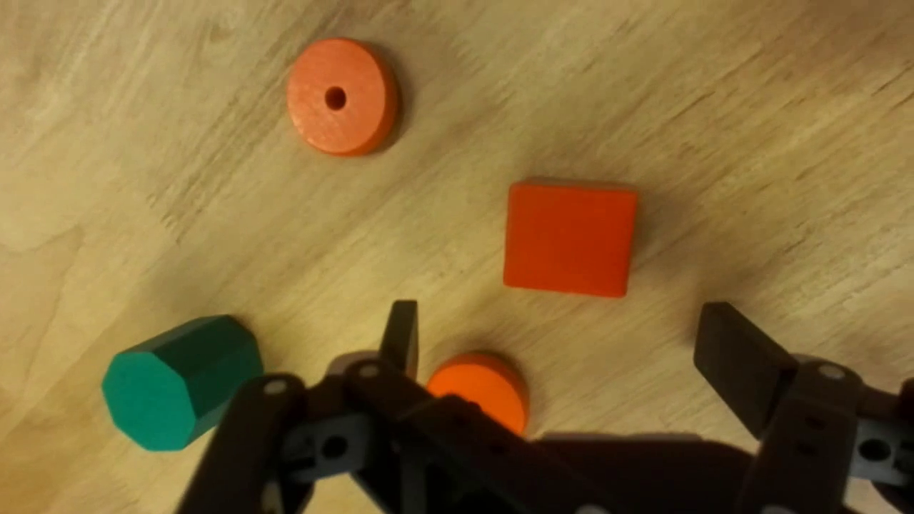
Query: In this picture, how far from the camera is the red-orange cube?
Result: 5.4 inches, roughly.
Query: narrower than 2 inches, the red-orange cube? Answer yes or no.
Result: yes
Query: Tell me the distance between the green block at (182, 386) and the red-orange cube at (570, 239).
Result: Approximately 5.3 inches.
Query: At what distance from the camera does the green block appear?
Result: Depth: 6.8 inches.
